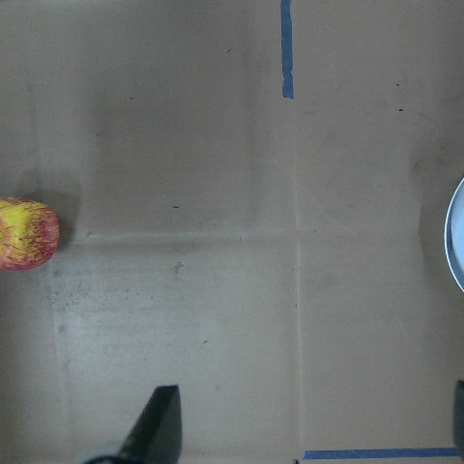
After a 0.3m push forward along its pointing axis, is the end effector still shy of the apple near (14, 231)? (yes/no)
no
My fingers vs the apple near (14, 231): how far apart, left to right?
9.7in to the left
